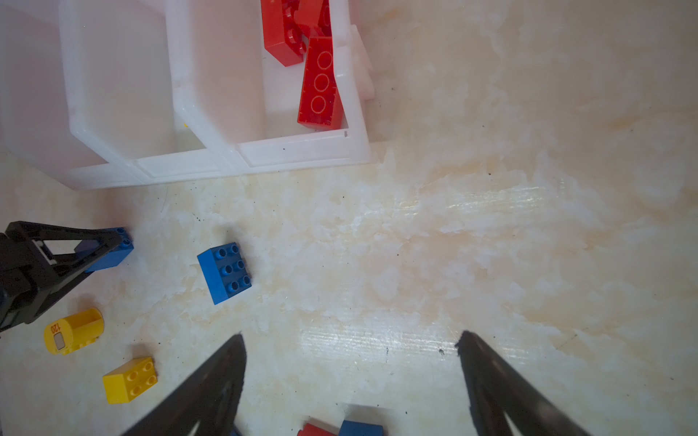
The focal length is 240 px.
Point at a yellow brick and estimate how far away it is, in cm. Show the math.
Position in the image: (132, 379)
Endpoints: (121, 365), (138, 395)
Size in pixels = √((138 - 121)² + (395 - 365)²) = 34 px
True size ≈ 3.9 cm
Depth = focal length × true size / size in pixels = 240 × 3.9 / 34 = 27.5 cm
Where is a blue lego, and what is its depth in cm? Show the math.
Position in the image: (221, 262)
Endpoints: (215, 247), (233, 295)
Size in pixels = √((233 - 215)² + (295 - 247)²) = 51 px
True size ≈ 4.6 cm
Depth = focal length × true size / size in pixels = 240 × 4.6 / 51 = 21.6 cm
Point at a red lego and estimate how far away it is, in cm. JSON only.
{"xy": [321, 111], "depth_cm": 19.7}
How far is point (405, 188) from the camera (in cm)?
20.4
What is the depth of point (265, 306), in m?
0.253
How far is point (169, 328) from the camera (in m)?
0.297
